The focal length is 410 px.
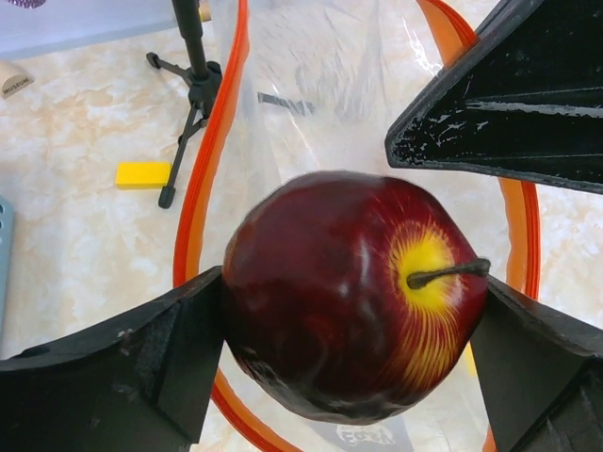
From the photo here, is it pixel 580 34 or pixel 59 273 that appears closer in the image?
pixel 580 34

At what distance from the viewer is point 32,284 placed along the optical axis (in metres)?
0.38

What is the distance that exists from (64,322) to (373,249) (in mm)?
357

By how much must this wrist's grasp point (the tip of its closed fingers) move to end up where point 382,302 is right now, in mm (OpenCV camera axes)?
(3, -2, -55)

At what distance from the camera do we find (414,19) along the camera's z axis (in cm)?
55.7

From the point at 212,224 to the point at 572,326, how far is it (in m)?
0.36

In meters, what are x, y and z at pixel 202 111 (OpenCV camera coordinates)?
(-0.102, -0.119, 0.436)

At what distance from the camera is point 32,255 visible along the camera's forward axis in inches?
15.36

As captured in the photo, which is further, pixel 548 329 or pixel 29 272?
pixel 29 272

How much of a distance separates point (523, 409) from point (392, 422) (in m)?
0.28

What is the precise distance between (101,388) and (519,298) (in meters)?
0.10

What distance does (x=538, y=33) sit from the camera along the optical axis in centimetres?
10.0

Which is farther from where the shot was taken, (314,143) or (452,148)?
(314,143)

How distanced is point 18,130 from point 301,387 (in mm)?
470

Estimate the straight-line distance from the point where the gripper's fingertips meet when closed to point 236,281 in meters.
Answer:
0.05

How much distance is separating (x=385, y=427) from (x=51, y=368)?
334 mm

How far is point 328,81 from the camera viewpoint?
499 millimetres

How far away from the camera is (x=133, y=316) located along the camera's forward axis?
0.333 feet

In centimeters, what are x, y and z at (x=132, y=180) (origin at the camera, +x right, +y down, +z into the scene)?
(-16.4, -4.5, 41.5)

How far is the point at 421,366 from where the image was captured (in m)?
0.10

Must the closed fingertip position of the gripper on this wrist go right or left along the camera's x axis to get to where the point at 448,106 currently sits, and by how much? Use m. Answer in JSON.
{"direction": "right", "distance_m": 0.030}

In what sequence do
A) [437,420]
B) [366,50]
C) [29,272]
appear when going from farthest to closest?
1. [366,50]
2. [29,272]
3. [437,420]

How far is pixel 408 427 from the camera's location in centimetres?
34.2

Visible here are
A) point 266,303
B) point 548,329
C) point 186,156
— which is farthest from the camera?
point 186,156

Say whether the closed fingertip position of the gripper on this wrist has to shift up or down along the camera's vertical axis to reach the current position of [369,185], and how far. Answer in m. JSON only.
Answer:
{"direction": "up", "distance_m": 0.030}

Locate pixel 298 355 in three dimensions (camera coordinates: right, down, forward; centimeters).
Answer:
(-0.1, 3.1, 9.9)

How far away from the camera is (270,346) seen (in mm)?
103
